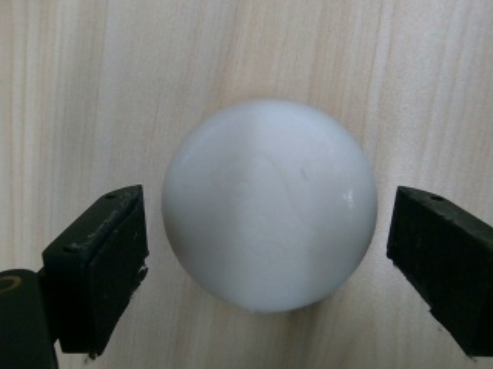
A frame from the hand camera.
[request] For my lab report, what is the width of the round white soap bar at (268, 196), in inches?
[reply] 2.5 inches
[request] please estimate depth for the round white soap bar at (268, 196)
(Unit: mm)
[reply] 96 millimetres
